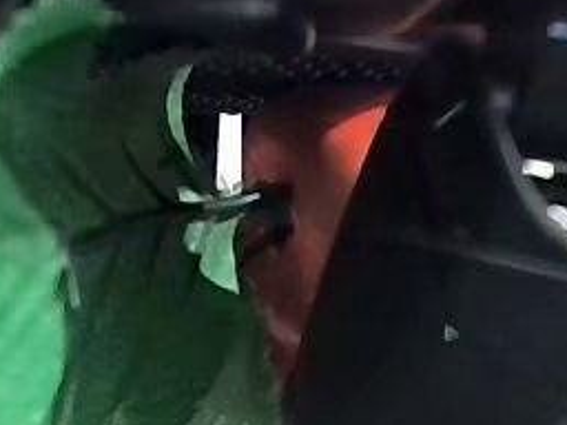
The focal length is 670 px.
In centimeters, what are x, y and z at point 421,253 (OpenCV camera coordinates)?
(1.2, 0.4, 5.9)

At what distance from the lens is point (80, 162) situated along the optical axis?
0.07 metres

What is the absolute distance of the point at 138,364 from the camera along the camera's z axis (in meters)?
0.07

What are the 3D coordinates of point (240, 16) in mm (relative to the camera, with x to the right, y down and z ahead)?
(-4, -18, 66)

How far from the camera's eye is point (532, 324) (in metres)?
0.06

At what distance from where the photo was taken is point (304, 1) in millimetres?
66

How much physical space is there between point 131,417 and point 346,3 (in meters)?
0.05

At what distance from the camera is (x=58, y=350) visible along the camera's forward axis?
6.4 cm

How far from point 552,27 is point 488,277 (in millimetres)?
22

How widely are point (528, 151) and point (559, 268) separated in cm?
1.3

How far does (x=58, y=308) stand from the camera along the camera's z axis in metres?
0.06

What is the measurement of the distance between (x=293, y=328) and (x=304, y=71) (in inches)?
1.23

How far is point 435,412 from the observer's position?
2.39 inches

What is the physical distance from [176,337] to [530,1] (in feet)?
0.16

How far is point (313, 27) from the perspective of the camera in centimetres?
6.6

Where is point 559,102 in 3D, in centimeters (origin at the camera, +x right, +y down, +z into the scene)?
(2.3, -0.9, 6.1)

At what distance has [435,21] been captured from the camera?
0.07m
